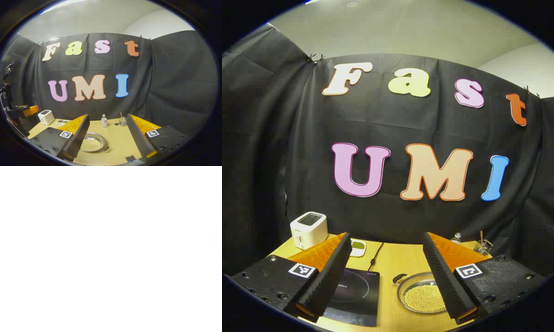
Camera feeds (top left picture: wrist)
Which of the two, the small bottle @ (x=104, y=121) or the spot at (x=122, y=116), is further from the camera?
spot at (x=122, y=116)
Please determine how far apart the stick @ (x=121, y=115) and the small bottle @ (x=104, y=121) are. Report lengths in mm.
224
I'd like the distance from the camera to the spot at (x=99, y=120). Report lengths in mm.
847
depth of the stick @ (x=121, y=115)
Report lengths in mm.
783
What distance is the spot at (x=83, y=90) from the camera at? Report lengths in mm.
782
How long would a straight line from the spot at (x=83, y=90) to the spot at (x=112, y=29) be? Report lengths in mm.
1741
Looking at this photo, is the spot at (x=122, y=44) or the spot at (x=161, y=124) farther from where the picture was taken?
spot at (x=122, y=44)
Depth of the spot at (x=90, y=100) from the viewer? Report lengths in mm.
812
